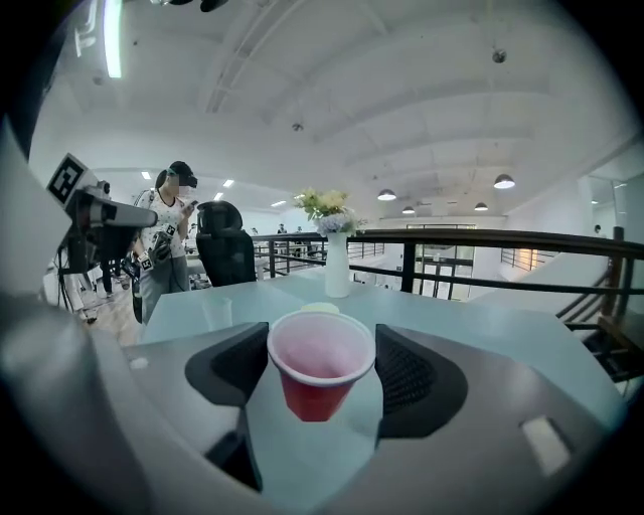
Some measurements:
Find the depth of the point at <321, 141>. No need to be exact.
3472 mm

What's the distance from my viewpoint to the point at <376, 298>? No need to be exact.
533 mm

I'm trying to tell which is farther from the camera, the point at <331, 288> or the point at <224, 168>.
The point at <224, 168>

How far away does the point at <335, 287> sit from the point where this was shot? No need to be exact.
547 mm

